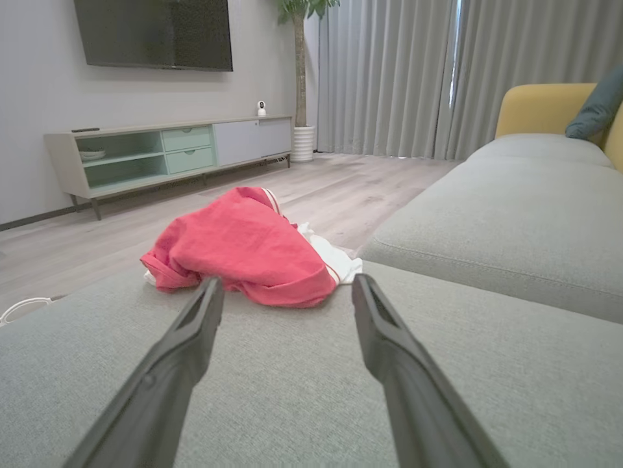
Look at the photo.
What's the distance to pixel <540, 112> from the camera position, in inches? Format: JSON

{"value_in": 90.9}

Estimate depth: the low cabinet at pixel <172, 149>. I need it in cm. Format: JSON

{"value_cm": 219.4}

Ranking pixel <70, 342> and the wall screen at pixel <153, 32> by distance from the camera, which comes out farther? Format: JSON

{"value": "wall screen at pixel <153, 32>"}

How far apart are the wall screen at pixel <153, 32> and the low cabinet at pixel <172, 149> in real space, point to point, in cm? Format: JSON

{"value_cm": 80.9}

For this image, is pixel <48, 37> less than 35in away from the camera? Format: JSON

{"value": false}

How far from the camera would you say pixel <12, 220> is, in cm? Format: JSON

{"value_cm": 174.7}

